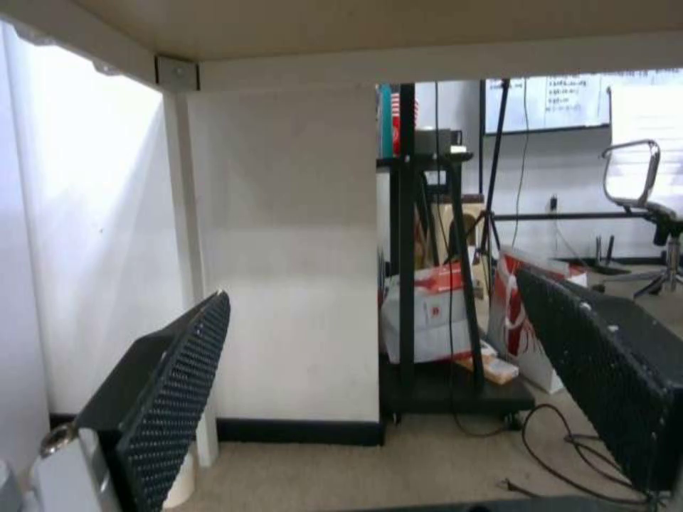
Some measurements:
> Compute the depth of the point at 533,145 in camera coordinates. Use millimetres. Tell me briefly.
Looks like 2732 millimetres.
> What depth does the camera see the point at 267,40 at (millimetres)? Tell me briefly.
Somewhere near 614 millimetres.
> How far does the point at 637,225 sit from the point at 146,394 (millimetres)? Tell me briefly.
Looks like 3582 millimetres.
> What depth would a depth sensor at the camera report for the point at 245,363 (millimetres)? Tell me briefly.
Maybe 913 millimetres.
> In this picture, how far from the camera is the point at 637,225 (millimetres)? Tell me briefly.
Depth: 2724 millimetres.
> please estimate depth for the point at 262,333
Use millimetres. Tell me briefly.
It's roughly 900 millimetres from the lens.
